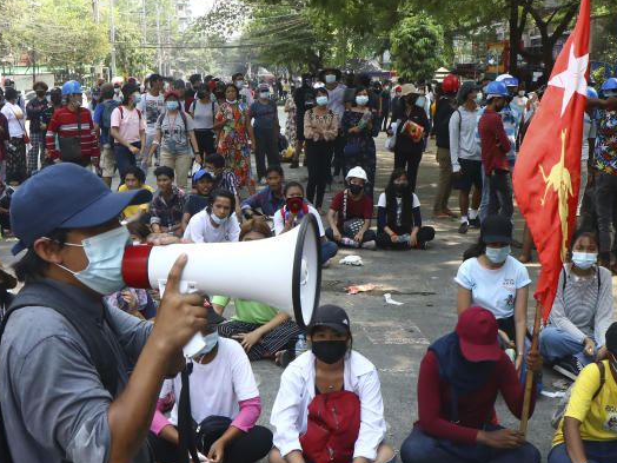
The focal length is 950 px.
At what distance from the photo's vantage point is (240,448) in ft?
17.0

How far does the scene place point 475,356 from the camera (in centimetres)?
478

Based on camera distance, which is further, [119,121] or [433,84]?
[433,84]

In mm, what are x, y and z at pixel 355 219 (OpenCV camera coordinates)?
(578, -143, 11881)

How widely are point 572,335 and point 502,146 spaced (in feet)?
14.3

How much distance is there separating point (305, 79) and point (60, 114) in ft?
29.0

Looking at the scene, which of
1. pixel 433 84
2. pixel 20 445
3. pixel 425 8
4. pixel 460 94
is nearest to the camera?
pixel 20 445

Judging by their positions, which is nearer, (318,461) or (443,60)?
(318,461)

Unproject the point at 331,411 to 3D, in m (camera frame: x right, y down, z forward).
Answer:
(0.12, 0.96, 5.01)

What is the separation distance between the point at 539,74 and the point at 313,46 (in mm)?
26958

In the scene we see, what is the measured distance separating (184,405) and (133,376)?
0.48 m

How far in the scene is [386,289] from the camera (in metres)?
9.65

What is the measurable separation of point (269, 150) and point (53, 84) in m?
38.7

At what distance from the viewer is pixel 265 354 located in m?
7.46

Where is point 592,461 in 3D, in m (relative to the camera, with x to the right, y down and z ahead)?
(1.52, 1.22, 5.03)

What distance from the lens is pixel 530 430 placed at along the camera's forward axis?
19.8ft

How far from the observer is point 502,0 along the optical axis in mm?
23355

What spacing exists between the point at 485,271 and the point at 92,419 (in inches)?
193

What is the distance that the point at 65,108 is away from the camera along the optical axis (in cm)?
1332

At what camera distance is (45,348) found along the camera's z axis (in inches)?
76.5

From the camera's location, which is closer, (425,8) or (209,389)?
(209,389)

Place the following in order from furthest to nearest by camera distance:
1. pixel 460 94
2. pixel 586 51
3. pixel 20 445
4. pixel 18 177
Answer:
pixel 18 177
pixel 460 94
pixel 586 51
pixel 20 445

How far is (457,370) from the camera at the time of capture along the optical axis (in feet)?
16.3
